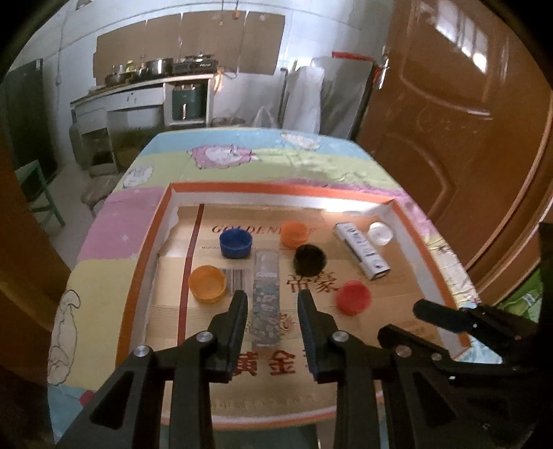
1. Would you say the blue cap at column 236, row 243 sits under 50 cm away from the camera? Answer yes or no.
Yes.
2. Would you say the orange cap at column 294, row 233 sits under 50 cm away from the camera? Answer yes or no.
Yes.
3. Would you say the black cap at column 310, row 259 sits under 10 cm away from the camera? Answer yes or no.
No.
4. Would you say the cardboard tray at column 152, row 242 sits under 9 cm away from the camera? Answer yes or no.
No.
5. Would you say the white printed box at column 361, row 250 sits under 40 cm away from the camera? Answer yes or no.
Yes.
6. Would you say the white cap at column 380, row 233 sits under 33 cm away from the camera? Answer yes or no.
Yes.
